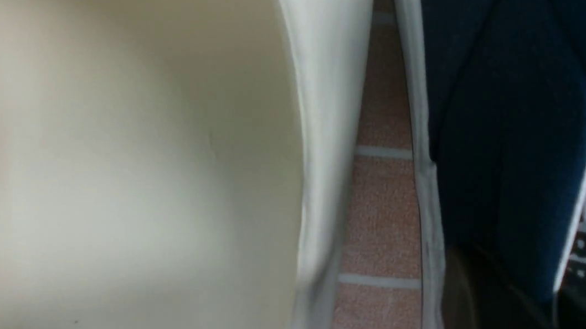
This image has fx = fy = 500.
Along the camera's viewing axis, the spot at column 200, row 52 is 5.8 in out.
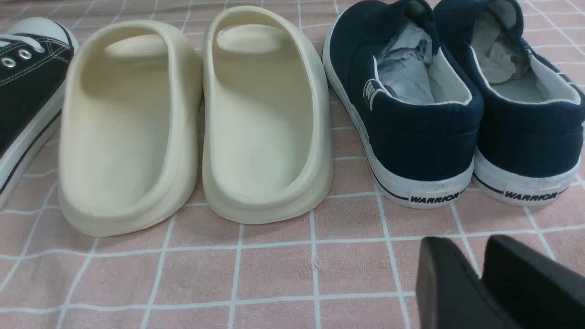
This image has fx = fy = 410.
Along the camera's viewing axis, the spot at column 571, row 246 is 10.5 in out.
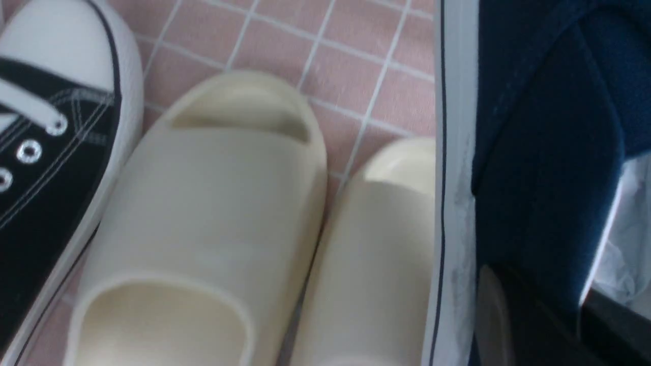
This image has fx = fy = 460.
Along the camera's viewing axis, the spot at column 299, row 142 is 10.2 in out.
